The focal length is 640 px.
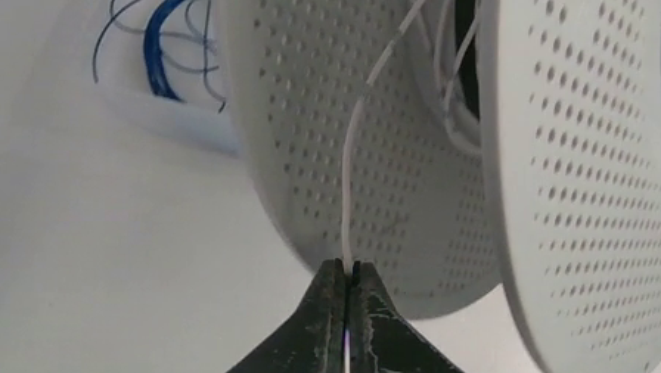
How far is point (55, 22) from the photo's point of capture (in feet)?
1.543

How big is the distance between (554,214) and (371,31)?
82mm

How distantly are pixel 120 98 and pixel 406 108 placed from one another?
31.4cm

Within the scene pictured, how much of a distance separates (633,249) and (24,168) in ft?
1.287

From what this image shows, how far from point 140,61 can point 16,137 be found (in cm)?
9.8

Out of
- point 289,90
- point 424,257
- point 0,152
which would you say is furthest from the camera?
point 0,152

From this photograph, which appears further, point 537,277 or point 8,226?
point 8,226

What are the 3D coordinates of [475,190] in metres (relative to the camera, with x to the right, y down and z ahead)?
(0.048, 0.002, 0.206)

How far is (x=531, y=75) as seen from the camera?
0.315 ft

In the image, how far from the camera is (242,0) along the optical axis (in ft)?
0.448

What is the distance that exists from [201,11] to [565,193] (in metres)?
0.413

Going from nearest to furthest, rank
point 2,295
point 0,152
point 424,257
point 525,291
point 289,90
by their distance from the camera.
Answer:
point 525,291 < point 289,90 < point 424,257 < point 2,295 < point 0,152

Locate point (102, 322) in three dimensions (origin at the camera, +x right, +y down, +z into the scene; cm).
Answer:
(-13.9, 8.3, 39.1)

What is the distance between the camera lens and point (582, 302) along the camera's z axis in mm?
127

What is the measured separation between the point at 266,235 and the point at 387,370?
1.121 feet

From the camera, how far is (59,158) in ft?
1.411

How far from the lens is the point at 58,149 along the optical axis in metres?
0.432

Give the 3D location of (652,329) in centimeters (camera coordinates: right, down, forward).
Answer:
(8.7, 3.9, 16.7)

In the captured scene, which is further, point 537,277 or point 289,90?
point 289,90

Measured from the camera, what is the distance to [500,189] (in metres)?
0.097

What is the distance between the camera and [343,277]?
13.1 centimetres

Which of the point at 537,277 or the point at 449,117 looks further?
the point at 449,117

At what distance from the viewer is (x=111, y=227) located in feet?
1.359
